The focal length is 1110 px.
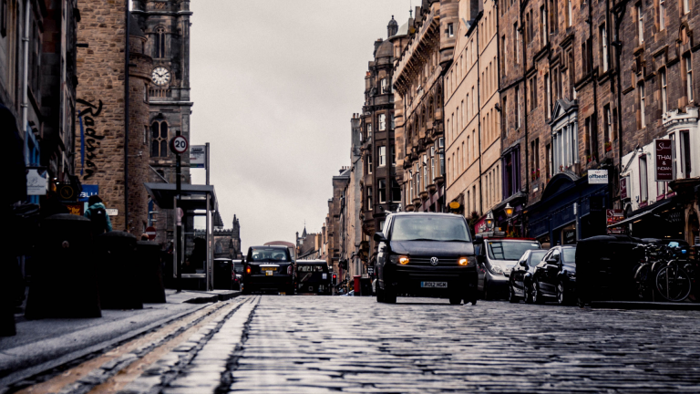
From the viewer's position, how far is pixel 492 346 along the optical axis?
8.91 metres

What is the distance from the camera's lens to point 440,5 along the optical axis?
7269 cm

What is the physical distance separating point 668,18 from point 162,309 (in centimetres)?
2265

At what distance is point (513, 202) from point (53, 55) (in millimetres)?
25436

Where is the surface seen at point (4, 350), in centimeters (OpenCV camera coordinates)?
(-233, 103, 747)

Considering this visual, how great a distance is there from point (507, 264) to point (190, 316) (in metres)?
19.4

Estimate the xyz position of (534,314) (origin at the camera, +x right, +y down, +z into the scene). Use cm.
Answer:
(271, 172, 1630)

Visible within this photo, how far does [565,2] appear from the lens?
46.0 m

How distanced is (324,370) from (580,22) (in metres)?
38.6

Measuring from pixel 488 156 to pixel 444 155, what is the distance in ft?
33.9

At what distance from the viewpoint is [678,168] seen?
31.5 m

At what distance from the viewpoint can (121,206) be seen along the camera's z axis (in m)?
57.7

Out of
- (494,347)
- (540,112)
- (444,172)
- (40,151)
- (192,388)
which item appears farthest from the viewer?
(444,172)

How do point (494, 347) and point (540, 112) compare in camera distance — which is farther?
point (540, 112)

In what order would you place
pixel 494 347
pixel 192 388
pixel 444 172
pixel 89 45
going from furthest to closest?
1. pixel 444 172
2. pixel 89 45
3. pixel 494 347
4. pixel 192 388

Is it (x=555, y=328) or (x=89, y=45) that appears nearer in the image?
(x=555, y=328)

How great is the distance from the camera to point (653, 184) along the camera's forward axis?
3406 centimetres

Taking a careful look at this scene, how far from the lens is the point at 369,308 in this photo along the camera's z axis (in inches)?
711

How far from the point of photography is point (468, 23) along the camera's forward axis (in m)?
70.3

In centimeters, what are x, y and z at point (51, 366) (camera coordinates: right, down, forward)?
(-179, 101, 665)

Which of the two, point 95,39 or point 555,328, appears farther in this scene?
point 95,39

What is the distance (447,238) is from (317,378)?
16.8 metres

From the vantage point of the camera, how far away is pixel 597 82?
4075 cm
